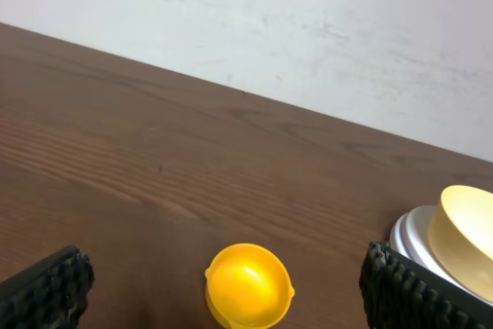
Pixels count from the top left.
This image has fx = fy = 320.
Is the white scale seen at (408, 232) positioned less than 430 mm from the arm's fingertips? Write 1 for yes and 0 for no. -> 1
What's the left-right, up-down, front-back correction to get the jaws on the bright yellow scoop seen at (249, 291)? -> Right 17 mm, down 139 mm, forward 108 mm
Would a 300 mm advance of the TCP along its approach vector fall short of the bowl seen at (482, 231)? Write 1 for yes and 0 for no. -> 0
